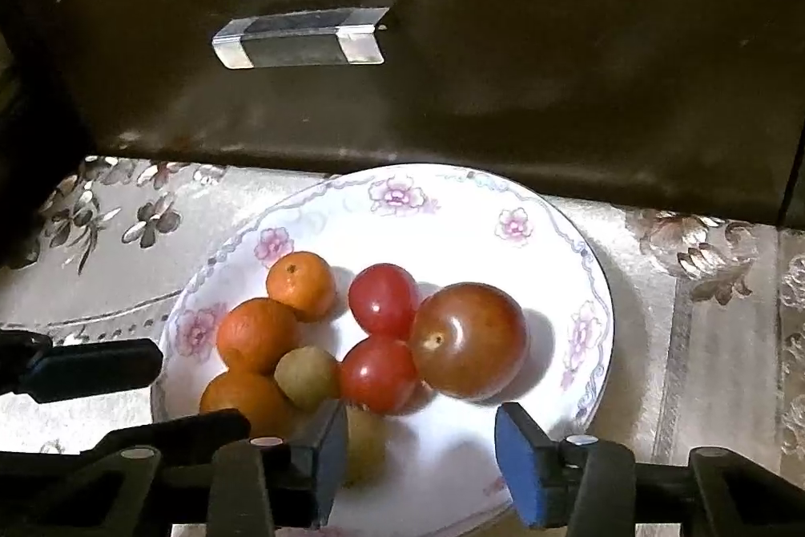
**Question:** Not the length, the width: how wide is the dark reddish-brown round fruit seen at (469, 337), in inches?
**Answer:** Best guess: 1.6 in.

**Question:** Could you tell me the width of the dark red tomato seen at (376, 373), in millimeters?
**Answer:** Maybe 28 mm.

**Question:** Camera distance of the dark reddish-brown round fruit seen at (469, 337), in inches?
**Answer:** I'd estimate 7.7 in.

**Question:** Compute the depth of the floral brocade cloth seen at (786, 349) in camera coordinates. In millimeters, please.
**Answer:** Around 207 mm.

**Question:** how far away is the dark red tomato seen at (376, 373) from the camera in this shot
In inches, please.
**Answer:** Close to 8.2 in.

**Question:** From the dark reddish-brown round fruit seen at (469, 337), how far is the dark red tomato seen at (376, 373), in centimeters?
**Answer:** Best guess: 3.8 cm.

